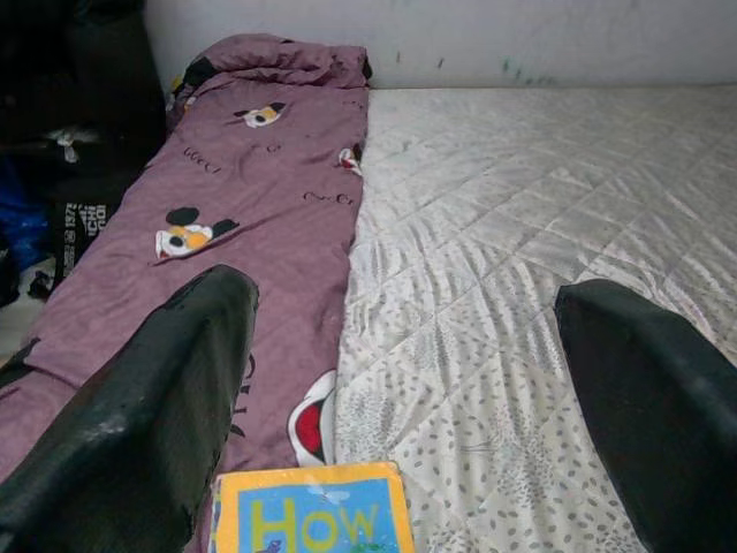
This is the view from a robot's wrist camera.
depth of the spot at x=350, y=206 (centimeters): 82
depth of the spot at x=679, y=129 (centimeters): 111
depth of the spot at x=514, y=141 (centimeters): 106
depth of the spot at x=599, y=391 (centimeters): 9
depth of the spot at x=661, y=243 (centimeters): 75
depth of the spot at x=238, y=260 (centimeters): 69
